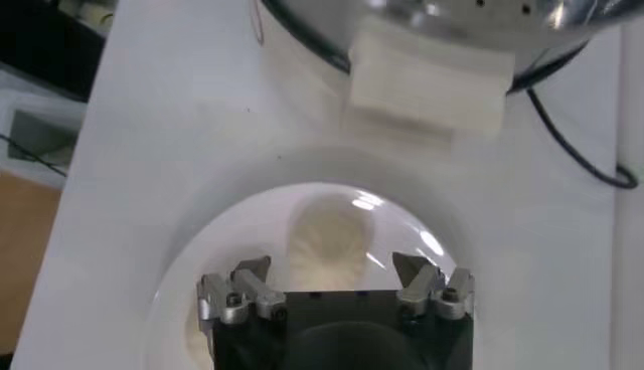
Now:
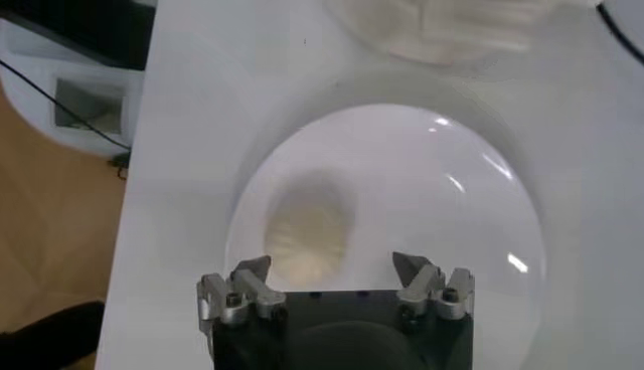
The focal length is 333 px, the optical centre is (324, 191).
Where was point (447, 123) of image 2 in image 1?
[387, 205]
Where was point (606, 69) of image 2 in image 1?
[545, 155]
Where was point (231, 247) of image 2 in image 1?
[151, 331]
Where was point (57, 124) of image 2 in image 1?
[11, 157]
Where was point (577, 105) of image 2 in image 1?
[518, 188]
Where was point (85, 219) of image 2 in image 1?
[32, 254]
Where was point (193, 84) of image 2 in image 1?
[130, 151]
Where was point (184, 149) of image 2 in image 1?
[113, 218]
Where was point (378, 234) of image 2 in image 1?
hidden
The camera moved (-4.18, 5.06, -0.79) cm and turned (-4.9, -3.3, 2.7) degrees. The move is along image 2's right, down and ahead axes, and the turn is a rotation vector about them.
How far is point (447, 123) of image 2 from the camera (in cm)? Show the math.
Match in image 1: (387, 205)
Lens distortion: small
With the camera's turn undone = (387, 205) rotated by (4.9, 3.3, -2.7) degrees = (407, 173)
Shift in y = 173 - 123 = 50 px
Pixels from centre = 173 - 191 = -18 px
Depth = (focal length * move down - pixels from centre * move ahead) / shift = (333 * 5.06 - (-18) * (-0.79)) / 50 = (1684.98 - 14.22) / 50 = 1670.76 / 50 = 33.4 cm
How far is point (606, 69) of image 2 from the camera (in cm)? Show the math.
Match in image 1: (545, 155)
Lens distortion: small
With the camera's turn undone = (545, 155) rotated by (4.9, 3.3, -2.7) degrees = (575, 112)
Shift in y = 112 - 69 = 43 px
Pixels from centre = 112 - 191 = -79 px
Depth = (focal length * move down - pixels from centre * move ahead) / shift = (333 * 5.06 - (-79) * (-0.79)) / 43 = (1684.98 - 62.41) / 43 = 1622.57 / 43 = 37.7 cm
